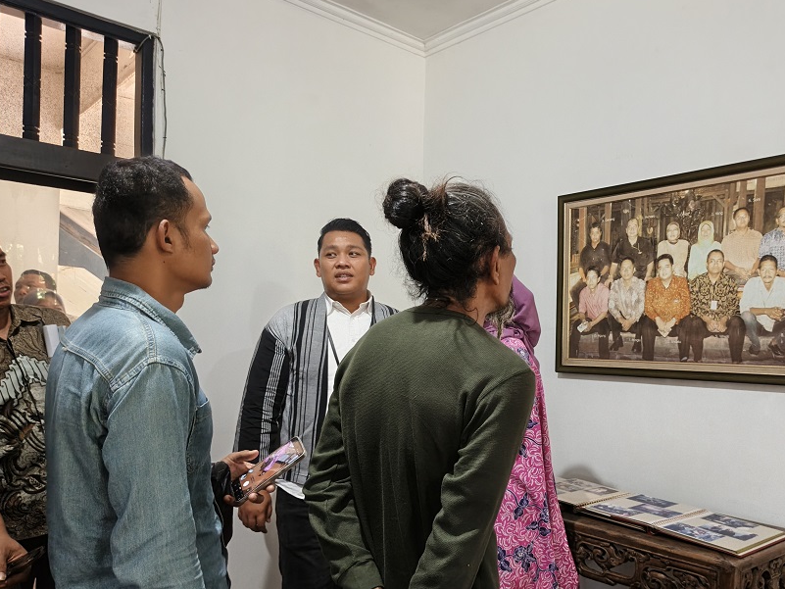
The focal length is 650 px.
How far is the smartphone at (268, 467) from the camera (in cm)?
137.4
